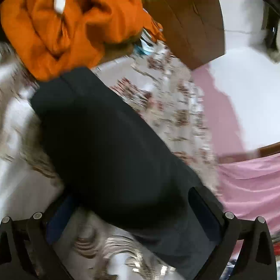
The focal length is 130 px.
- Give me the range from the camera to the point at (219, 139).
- 0.985 m
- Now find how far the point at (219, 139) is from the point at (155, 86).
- 0.939 m
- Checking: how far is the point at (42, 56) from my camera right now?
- 0.092 m
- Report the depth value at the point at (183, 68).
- 0.774 m
